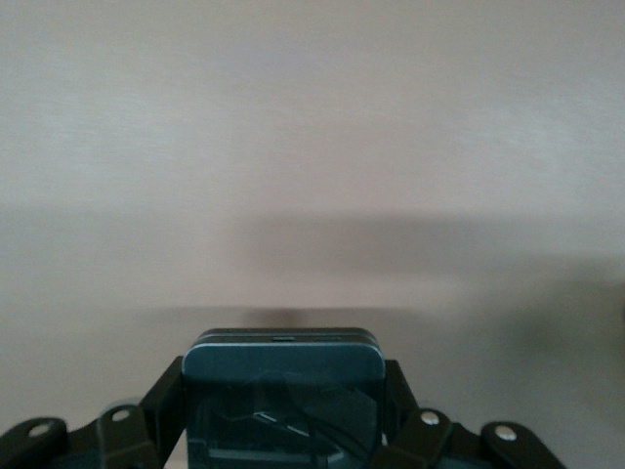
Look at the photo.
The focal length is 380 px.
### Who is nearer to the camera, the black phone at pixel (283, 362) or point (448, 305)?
The black phone at pixel (283, 362)

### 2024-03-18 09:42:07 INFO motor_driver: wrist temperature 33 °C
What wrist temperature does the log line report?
The log line reports a wrist temperature of 33 °C.

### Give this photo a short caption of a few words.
Glossy dark device against pale surface

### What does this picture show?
A glossy dark object with rounded corners sits between black jointed arms at the bottom of the view, in front of a plain pale surface with soft shadows.

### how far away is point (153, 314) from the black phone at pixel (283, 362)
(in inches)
3.4 inches

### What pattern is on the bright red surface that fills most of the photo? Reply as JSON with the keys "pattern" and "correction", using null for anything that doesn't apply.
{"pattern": null, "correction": "The surface is not bright red; it is a plain pale greyish beige with soft shadows."}

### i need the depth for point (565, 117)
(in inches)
7.4 inches

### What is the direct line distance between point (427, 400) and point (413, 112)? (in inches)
6.0 inches

